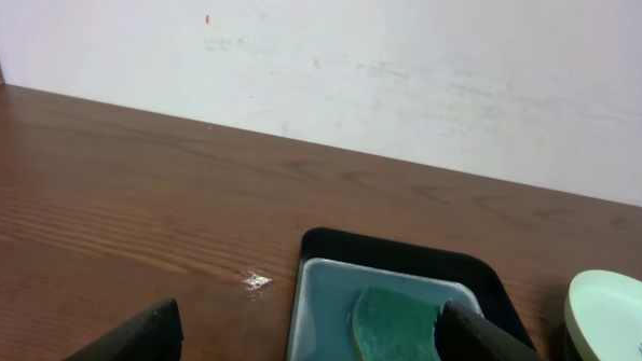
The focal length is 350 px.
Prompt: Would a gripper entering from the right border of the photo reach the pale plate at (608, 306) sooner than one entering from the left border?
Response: yes

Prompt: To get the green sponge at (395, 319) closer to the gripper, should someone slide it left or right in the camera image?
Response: left

